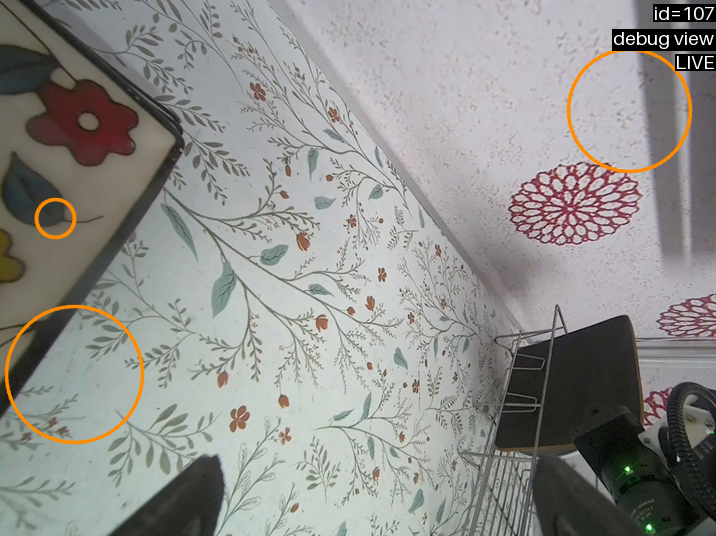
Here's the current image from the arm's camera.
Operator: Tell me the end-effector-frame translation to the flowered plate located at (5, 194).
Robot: Left by 162 mm, up by 55 mm and forward by 89 mm.
